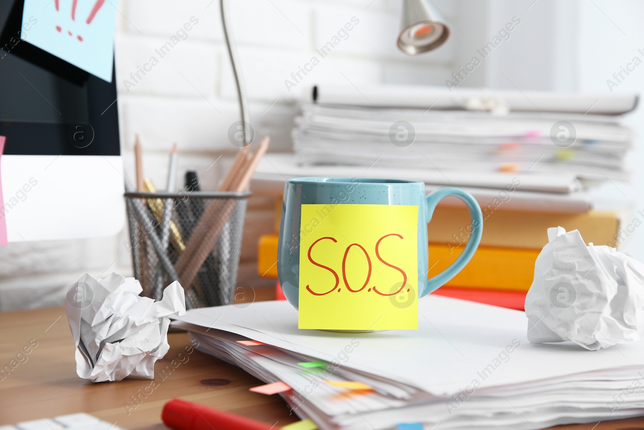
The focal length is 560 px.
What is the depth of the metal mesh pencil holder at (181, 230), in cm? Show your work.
Opposite edges: (125, 194), (249, 194)
True size across the view ~ 13.8 cm
Size in the image = 249 - 125 = 124 px
Distance from the camera = focal length * true size / size in the image = 560 * 13.8 / 124 = 62.3 cm
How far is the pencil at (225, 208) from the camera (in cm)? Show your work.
Opposite edges: (267, 136), (183, 288)
True size across the view ~ 19.2 cm
Size in the image = sqrt((267 - 183)**2 + (288 - 136)**2) = 174 px
Distance from the camera = focal length * true size / size in the image = 560 * 19.2 / 174 = 61.8 cm
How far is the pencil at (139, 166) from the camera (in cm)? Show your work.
Opposite edges: (137, 134), (140, 191)
True size across the view ~ 6.7 cm
Size in the image = sqrt((140 - 137)**2 + (191 - 134)**2) = 57 px
Distance from the camera = focal length * true size / size in the image = 560 * 6.7 / 57 = 65.8 cm
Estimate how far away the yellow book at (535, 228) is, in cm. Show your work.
Opposite edges: (428, 225), (619, 231)
True size across the view ~ 25.2 cm
Size in the image = sqrt((619 - 428)**2 + (231 - 225)**2) = 191 px
Distance from the camera = focal length * true size / size in the image = 560 * 25.2 / 191 = 73.9 cm
